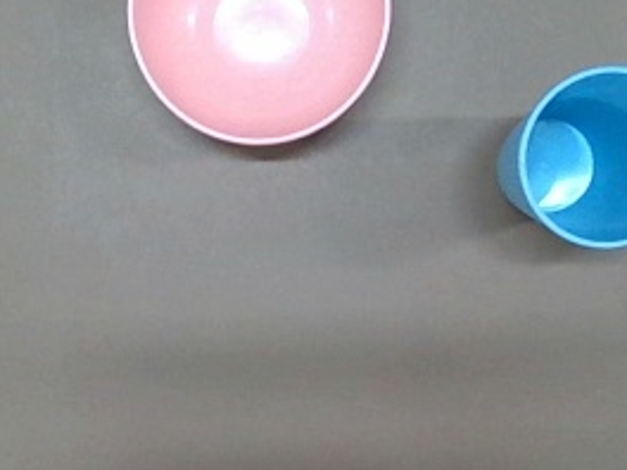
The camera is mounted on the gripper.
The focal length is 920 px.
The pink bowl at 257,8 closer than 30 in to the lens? yes
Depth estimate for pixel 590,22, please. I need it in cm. 54.9 cm
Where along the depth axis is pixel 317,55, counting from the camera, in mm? 526 mm
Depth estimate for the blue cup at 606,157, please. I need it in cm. 52.7 cm
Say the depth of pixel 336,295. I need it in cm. 54.7 cm
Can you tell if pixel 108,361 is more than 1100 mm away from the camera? no
